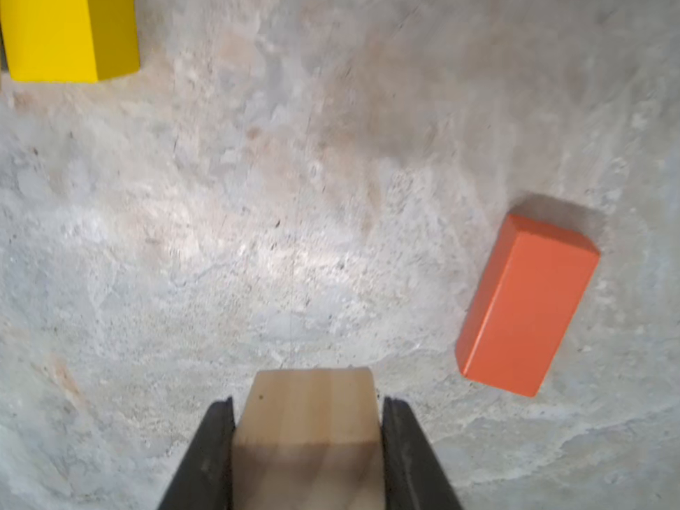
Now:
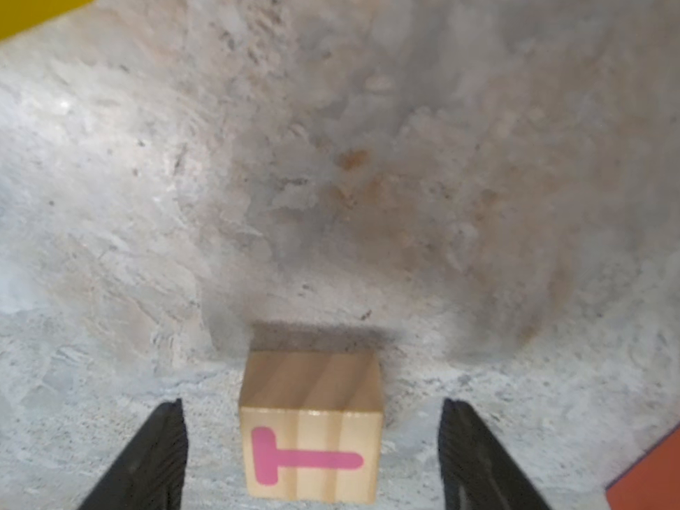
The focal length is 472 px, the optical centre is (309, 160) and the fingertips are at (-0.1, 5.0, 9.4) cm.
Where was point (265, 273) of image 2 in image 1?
[221, 201]
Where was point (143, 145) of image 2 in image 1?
[158, 137]
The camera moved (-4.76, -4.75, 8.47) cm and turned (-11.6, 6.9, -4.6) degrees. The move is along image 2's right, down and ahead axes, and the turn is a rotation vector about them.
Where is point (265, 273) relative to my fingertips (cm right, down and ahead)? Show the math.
Match in image 1: (221, 201)
Lens distortion: small
Corrected for the turn = (221, 201) rotated by (11.6, -6.9, 4.6) degrees = (161, 95)
Shift in y = 95 - 273 = -178 px
Pixels from centre = 95 - 160 = -65 px
Depth = (focal length × move down - pixels from centre × move ahead) / shift = (472 × (-4.75) - (-65) × 8.47) / (-178) = (-2242 - (-550.55)) / (-178) = -1691.45 / (-178) = 9.5 cm
Right of the camera ≈ -0.9 cm
Down from the camera ≈ 2.1 cm
From the fingertips = (right, down, depth) - fingertips = (-0.9, 2.1, 9.5) - (-0.1, 5.0, 9.4) = (-0.8, -2.9, 0.1) cm
Between the fingers? no
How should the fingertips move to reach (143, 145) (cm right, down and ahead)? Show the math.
Match in image 1: (158, 137)
Lens distortion: small
Corrected for the turn = (158, 137) rotated by (11.6, -6.9, 4.6) degrees = (92, 20)
Shift in y = 20 - 145 = -125 px
Pixels from centre = 20 - 160 = -140 px
Depth = (focal length × move down - pixels from centre × move ahead) / shift = (472 × (-4.75) - (-140) × 8.47) / (-125) = (-2242 - (-1185.8)) / (-125) = -1056.2 / (-125) = 8.4 cm
Right of the camera = (x - centre x) × depth / focal length = (143 - 309) × 8.4 / 472 = -3.0 cm
Down from the camera = (y - centre y) × depth / focal length = (145 - 160) × 8.4 / 472 = -0.3 cm
From the fingertips = (right, down, depth) - fingertips = (-3.0, -0.3, 8.4) - (-0.1, 5.0, 9.4) = (-2.9, -5.3, -1.0) cm
Between the fingers? no
